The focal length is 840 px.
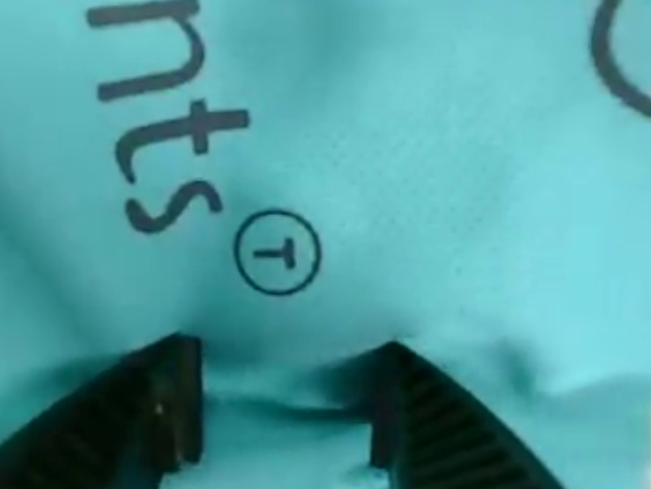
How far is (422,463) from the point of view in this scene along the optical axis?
0.331 ft

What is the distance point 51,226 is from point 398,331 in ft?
0.165

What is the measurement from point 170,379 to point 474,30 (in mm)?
60

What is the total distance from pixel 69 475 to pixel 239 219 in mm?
39

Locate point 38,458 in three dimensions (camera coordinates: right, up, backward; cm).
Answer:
(-3.4, -2.6, -9.8)

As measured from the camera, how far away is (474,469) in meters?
0.100

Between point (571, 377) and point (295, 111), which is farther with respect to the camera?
point (571, 377)

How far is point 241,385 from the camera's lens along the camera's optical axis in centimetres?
12.3

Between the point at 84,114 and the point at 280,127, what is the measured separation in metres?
0.025

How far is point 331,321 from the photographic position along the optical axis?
120 mm

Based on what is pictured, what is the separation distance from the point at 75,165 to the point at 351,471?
62 mm

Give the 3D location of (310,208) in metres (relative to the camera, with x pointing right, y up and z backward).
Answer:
(-0.002, 0.005, -0.112)

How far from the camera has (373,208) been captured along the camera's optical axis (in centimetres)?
11.2

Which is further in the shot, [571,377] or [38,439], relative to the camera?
[571,377]

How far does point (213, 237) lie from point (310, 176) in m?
0.016

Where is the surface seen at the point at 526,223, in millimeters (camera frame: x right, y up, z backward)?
(27, 3, -117)

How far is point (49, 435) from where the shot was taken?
4.01 inches

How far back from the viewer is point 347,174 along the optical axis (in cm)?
11.0

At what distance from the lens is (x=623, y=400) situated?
13.0 centimetres

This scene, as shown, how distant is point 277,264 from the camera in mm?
115
